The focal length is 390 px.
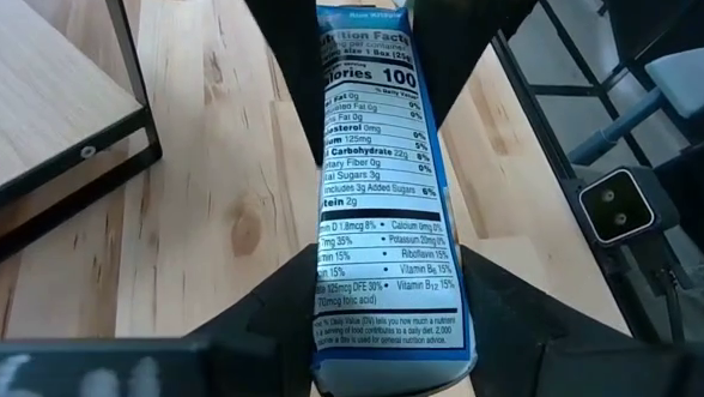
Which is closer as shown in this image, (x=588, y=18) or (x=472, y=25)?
(x=472, y=25)

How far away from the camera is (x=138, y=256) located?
8.24 inches

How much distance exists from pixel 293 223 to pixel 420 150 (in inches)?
5.88

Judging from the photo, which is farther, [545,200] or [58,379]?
[545,200]

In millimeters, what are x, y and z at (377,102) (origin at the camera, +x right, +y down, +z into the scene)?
(7, -27, 109)

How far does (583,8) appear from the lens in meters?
2.25

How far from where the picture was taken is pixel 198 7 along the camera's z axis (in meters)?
0.30

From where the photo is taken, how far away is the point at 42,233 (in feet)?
0.66

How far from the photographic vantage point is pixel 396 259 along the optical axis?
0.09 m

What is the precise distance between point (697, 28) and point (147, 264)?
2.64m

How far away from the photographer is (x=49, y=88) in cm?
19.2

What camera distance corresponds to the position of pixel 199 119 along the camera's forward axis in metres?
0.26

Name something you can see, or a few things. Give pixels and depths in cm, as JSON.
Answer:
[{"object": "nutrition side panel", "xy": [383, 302], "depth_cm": 8.4}]

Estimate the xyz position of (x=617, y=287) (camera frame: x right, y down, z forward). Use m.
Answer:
(0.195, 0.065, 0.281)

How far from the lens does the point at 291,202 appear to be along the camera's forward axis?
0.25 metres

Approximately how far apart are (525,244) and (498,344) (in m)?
0.23

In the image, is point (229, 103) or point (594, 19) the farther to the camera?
point (594, 19)

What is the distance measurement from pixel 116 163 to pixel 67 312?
0.272ft
